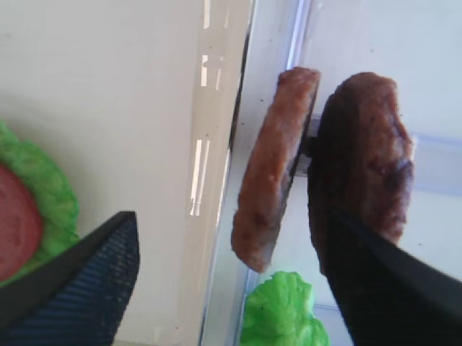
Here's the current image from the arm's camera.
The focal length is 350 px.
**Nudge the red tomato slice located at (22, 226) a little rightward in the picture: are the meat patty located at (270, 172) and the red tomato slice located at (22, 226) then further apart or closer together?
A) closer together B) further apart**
A

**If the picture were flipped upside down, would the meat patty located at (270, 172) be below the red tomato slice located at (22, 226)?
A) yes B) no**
A

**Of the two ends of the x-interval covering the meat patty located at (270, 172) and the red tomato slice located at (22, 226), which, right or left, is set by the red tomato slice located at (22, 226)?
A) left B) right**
A

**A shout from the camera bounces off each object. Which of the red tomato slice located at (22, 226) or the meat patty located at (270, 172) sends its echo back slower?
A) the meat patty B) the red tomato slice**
B

